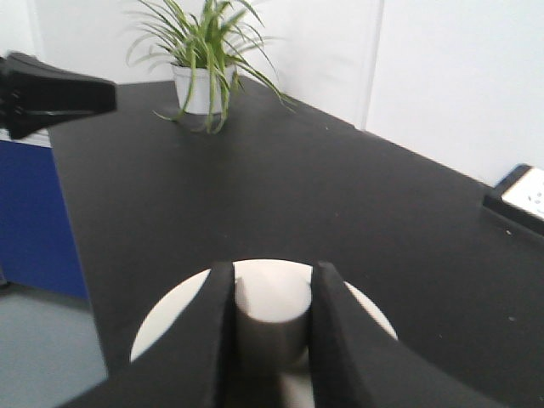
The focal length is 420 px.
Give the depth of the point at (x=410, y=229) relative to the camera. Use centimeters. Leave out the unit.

68

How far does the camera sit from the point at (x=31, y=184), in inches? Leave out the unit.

49

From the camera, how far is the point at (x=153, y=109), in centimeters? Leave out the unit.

120

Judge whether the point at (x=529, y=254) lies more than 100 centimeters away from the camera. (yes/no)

No.

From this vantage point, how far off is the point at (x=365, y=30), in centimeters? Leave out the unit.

105

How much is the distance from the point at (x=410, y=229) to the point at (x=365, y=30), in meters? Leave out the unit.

0.59

